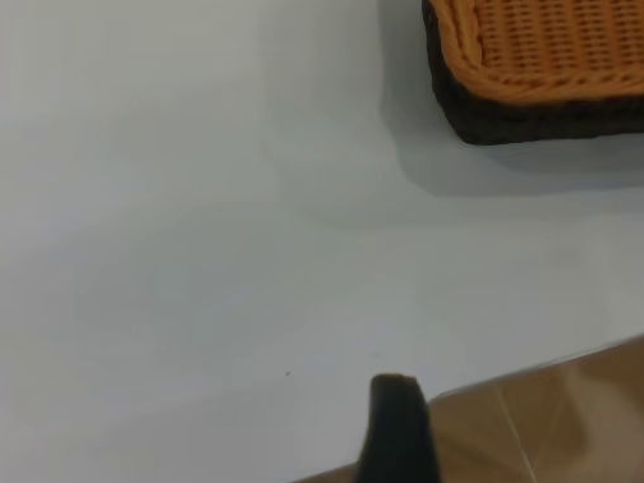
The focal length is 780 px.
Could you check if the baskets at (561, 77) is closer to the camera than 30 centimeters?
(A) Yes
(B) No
(B)
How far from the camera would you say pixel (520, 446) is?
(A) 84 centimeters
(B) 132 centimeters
(B)
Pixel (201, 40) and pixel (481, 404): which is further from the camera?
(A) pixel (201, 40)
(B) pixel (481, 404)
(B)
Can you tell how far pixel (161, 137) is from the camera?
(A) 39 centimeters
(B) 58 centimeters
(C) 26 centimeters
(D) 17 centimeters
(B)
